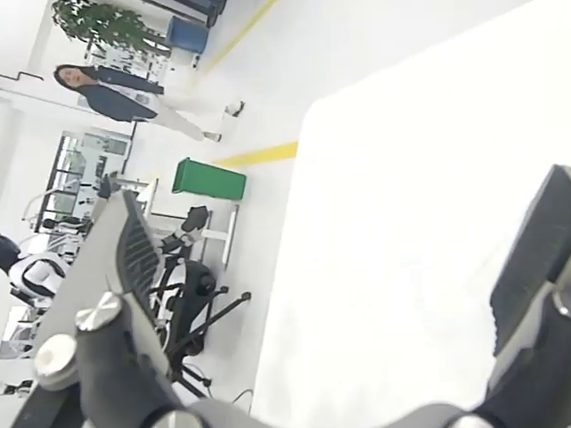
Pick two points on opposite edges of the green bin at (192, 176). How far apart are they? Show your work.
Actual size ≈ 48.1 cm
Edge pixels: (176, 174), (244, 187)
Size in pixels = √((244 − 176)² + (187 − 174)²) = 69 px
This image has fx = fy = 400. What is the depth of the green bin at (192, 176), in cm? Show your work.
Distance = focal length × actual size / size in pixels = 400 × 48.1 / 69 = 278.8 cm
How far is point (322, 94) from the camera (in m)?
2.287
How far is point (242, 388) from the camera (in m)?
2.241
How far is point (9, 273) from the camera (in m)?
2.435
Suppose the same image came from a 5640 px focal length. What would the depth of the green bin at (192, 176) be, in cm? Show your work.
Distance = focal length × actual size / size in pixels = 5640 × 48.1 / 69 = 3931.7 cm
